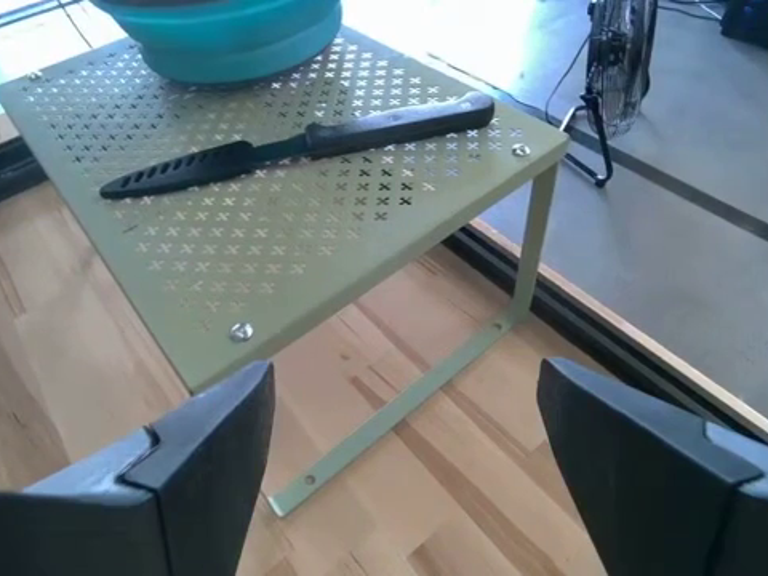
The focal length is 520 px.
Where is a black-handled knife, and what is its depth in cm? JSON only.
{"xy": [405, 125], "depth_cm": 28.0}
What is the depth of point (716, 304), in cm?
140.9
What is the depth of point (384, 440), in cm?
33.5
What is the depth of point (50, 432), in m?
0.356
